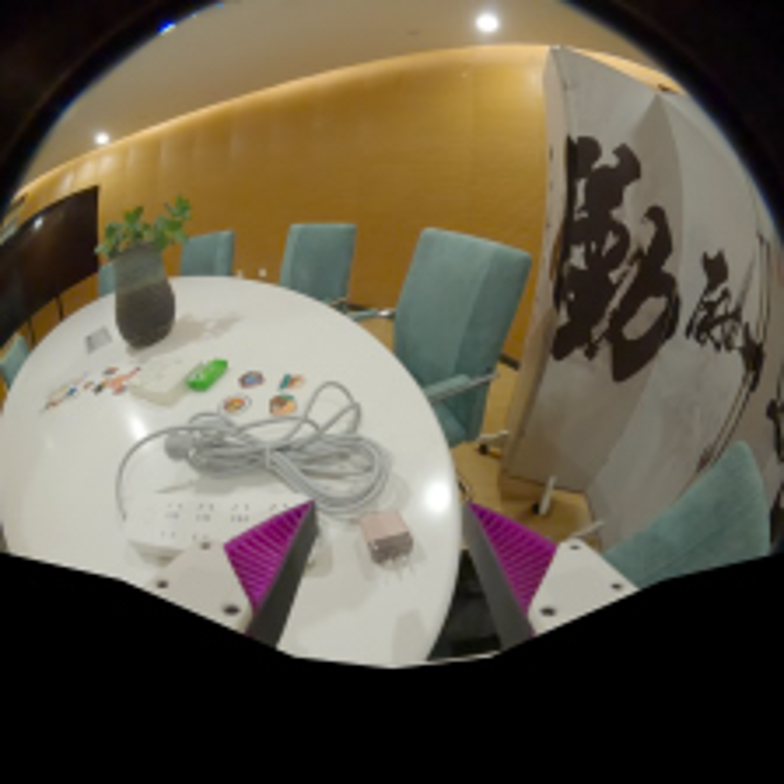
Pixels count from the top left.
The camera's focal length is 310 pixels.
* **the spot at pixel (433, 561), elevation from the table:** 0.000 meters
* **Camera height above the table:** 0.284 meters
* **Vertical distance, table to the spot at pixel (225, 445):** 0.040 meters
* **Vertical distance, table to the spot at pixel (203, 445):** 0.047 meters
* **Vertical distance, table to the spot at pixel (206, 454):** 0.034 meters
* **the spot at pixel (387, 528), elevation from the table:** 0.032 meters
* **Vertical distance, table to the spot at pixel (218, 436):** 0.051 meters
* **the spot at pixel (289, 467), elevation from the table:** 0.030 meters
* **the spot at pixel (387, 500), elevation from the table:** 0.000 meters
